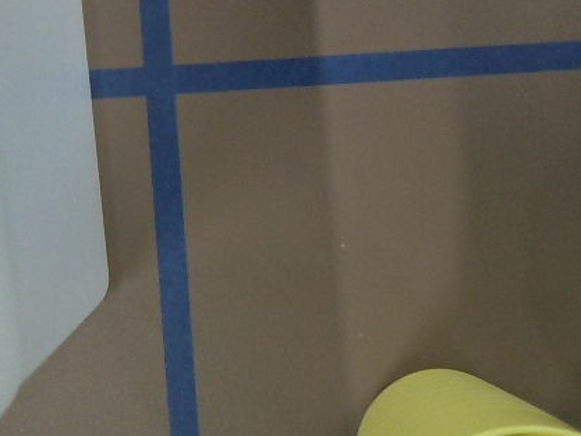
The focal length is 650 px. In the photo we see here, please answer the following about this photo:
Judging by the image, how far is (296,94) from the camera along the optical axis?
0.221 m

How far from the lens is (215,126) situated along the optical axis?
222 mm

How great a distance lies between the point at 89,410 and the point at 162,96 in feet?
0.362

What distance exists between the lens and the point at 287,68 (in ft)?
0.724

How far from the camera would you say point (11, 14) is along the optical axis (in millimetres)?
153

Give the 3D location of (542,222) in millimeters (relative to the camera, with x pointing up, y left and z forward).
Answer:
(-1, -88, 221)

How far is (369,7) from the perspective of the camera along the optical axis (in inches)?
8.61

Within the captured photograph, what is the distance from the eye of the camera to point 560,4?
21.7cm

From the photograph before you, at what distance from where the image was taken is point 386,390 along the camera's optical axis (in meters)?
0.221

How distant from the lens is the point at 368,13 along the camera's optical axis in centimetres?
21.9

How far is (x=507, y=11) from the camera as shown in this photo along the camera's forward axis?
8.57 inches

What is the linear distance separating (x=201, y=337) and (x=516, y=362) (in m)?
0.110

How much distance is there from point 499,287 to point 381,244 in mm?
44

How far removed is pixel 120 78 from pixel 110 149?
0.95 inches

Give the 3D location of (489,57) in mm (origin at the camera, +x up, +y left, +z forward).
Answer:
(55, -69, 219)

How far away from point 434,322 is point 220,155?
0.094 metres

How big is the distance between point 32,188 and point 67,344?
0.085m

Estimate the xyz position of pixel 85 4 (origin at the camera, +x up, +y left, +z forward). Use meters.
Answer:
(0.071, 0.068, 0.220)
